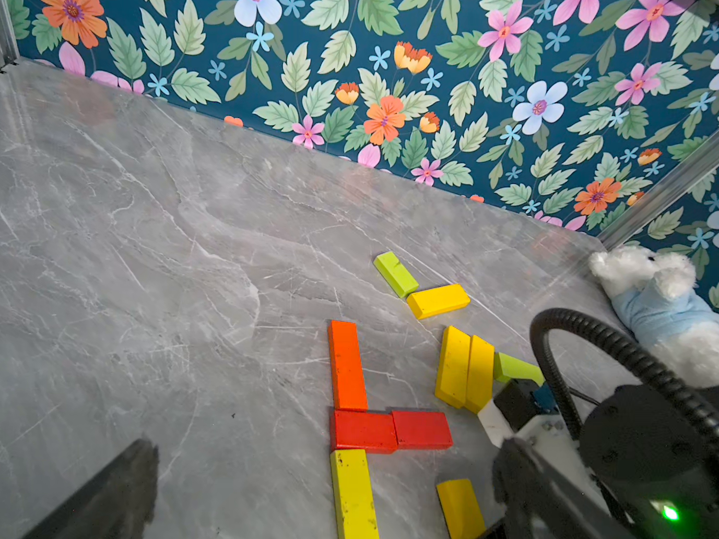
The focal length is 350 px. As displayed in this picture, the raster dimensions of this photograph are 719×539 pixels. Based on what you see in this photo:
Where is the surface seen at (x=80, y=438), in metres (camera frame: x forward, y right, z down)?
(0.245, -0.205, 0.116)

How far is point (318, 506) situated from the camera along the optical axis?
11.18 inches

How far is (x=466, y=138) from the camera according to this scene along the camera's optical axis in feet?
2.147

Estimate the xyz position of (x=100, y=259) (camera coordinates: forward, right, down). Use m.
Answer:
(0.332, -0.260, -0.010)

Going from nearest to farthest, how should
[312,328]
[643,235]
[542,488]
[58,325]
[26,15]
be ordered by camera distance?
1. [542,488]
2. [58,325]
3. [312,328]
4. [26,15]
5. [643,235]

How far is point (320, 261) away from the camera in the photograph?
1.468 feet

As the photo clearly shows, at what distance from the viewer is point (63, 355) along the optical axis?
271mm

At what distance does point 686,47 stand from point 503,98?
27.5cm

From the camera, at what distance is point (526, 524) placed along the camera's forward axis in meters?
0.089

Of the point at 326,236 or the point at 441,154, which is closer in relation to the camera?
the point at 326,236

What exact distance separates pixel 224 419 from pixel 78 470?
10.1 cm

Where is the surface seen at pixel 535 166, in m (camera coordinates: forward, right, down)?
(0.711, 0.343, -0.192)

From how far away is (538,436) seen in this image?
254mm

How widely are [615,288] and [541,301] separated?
16.1 centimetres

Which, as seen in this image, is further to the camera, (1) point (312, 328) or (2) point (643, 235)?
(2) point (643, 235)

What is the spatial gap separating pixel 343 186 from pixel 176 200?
10.16 inches

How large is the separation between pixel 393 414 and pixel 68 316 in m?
0.304

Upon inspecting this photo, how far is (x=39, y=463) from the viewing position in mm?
228

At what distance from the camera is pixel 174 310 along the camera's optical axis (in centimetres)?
33.1

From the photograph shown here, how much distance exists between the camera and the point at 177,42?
0.499 meters

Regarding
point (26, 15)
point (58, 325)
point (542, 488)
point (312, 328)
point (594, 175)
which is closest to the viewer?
point (542, 488)

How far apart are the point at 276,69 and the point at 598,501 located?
0.596 meters
